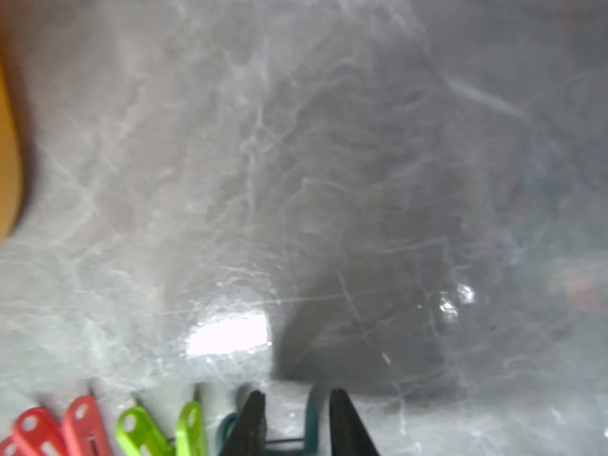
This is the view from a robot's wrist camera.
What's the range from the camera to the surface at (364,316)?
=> Approx. 9.6 centimeters
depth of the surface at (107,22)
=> Approx. 8.3 centimeters
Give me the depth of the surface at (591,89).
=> Approx. 7.8 centimeters
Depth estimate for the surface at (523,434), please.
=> Approx. 9.9 centimeters
